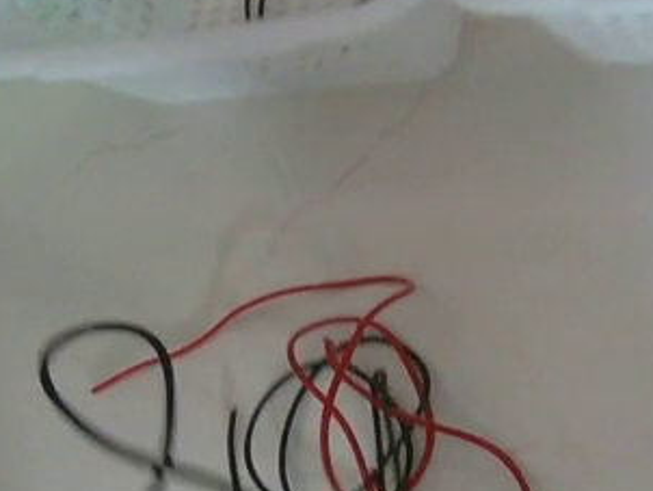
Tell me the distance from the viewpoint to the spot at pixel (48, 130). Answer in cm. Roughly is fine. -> 55cm
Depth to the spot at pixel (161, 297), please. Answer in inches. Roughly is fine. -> 18in
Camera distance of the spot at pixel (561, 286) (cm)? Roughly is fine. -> 35cm
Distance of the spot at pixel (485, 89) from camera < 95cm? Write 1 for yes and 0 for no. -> 1
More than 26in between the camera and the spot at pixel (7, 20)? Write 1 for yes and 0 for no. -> 0
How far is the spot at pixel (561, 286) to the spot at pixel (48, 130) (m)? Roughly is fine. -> 0.35m
